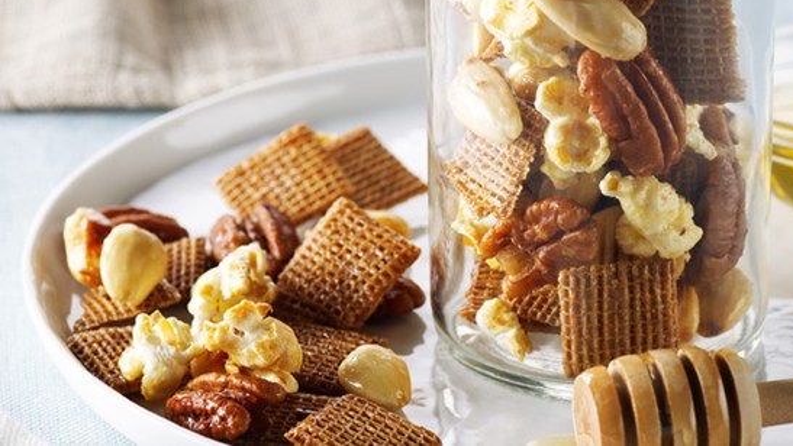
Judging from the image, how far is the caramel popcorn near x=651, y=216 from the nut piece near x=637, y=110? Give it in mm. Tell me briefly.
About 21 mm, straight-line.

Please tell me the depth of point x=250, y=346 as seen from the camera. Give it in mm. Tell me briefly.
Roughly 461 mm.

How far is the nut piece near x=637, y=110 from where the picture was taken? Give it in mm. Tell me briefly.
The depth is 436 mm.

how far away is the caramel popcorn near x=651, y=216 from the camera in this shot
Give it in mm. Tell me briefly.
It's about 442 mm away.

Nearer to camera: point x=383, y=175, or the pecan half near x=719, y=222? Tell me briefly.
The pecan half near x=719, y=222, by the look of it.

how far away is the square cereal piece near x=347, y=265 from the camera in this shot
Give it in mm. Tell me briefly.
It's 497 mm away.

